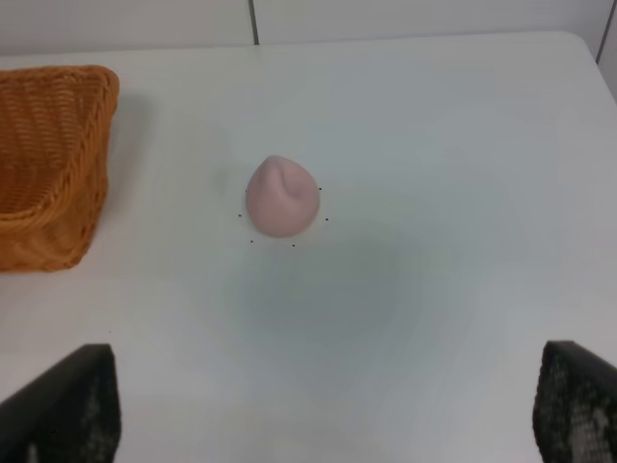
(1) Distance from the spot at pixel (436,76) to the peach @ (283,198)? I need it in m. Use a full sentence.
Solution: The Euclidean distance from the peach @ (283,198) to the spot at pixel (436,76) measures 0.26 m.
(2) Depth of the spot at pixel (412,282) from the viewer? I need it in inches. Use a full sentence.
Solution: From the viewpoint of this photo, the spot at pixel (412,282) is 18 in away.
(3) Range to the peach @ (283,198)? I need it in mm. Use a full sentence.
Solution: In camera coordinates, the peach @ (283,198) has a depth of 479 mm.
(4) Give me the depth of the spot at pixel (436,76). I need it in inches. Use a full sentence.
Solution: The camera is separated from the spot at pixel (436,76) by 25 in.
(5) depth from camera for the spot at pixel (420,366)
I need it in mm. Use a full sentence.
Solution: From the lens, the spot at pixel (420,366) is about 407 mm away.
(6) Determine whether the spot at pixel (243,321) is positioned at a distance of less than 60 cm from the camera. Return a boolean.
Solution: True
